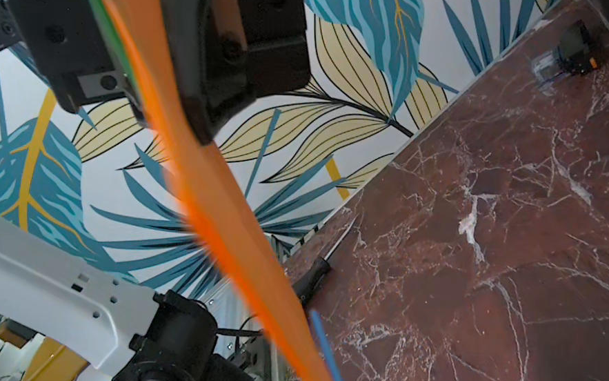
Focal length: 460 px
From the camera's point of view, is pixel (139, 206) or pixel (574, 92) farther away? pixel (139, 206)
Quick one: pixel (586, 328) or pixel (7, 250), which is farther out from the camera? pixel (7, 250)
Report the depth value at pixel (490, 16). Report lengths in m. 0.685
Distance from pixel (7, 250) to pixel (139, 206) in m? 0.350
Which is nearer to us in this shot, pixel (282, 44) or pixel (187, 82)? pixel (187, 82)
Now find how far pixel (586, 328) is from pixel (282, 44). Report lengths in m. 0.265
